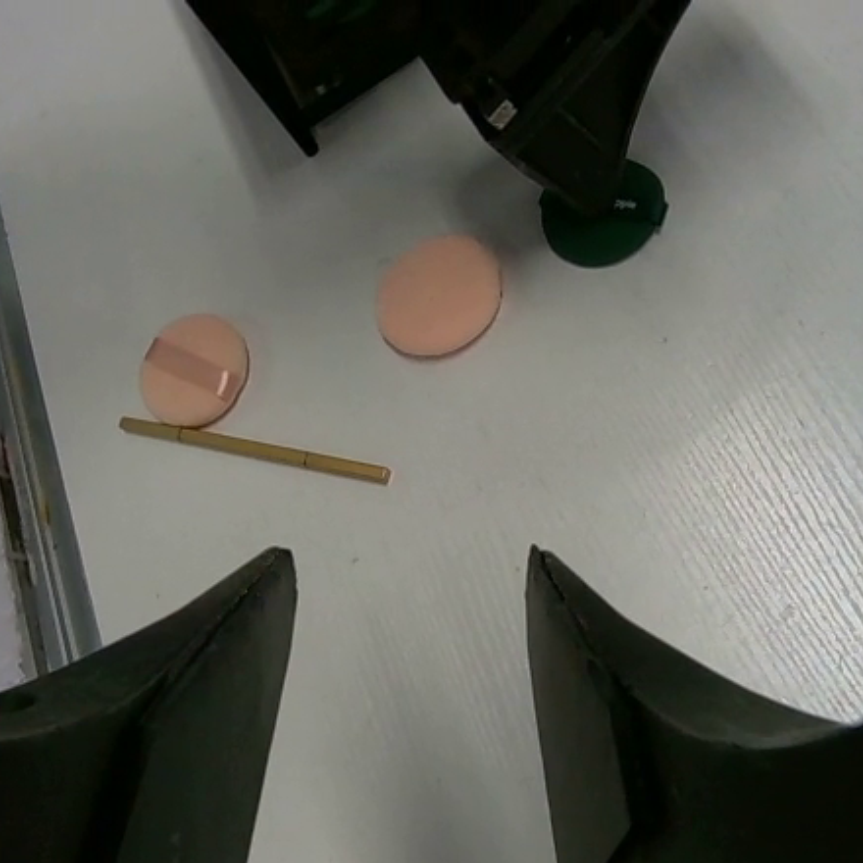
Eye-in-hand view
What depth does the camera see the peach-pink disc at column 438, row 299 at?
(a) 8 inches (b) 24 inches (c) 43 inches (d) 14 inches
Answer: (d)
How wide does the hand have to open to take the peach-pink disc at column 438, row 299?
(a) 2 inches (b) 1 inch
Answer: (a)
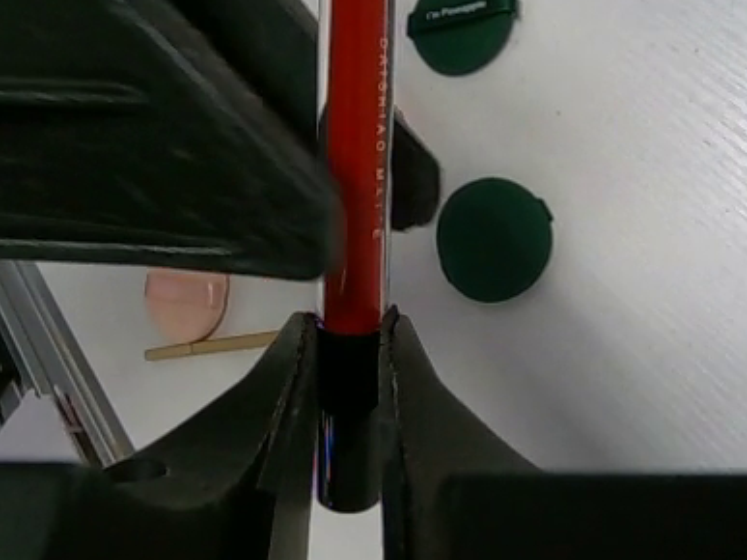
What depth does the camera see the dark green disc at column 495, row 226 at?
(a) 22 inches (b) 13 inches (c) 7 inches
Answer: (b)
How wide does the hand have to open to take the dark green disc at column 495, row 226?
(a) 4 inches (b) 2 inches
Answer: (b)
